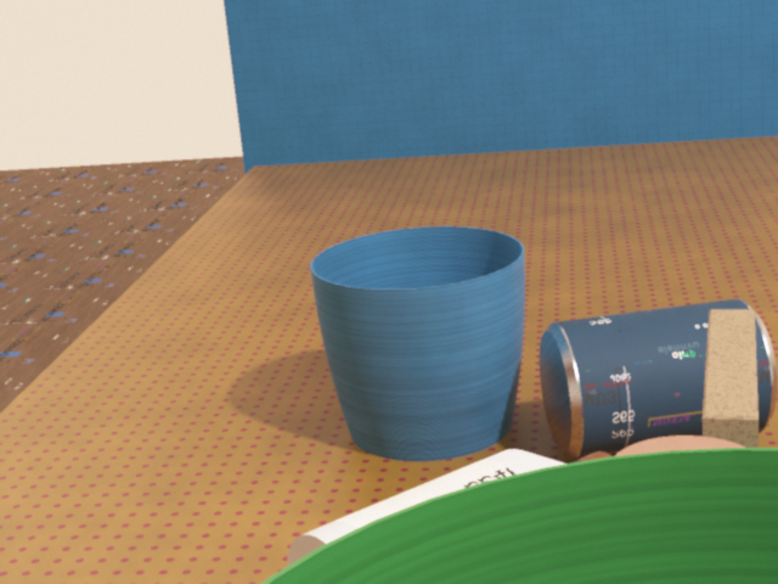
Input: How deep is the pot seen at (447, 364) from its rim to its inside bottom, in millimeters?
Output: About 100 mm
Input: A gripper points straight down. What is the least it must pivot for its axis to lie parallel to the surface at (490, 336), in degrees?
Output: About 5°
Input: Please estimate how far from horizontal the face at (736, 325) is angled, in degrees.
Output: About 0°
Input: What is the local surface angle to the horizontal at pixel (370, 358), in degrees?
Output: About 85°
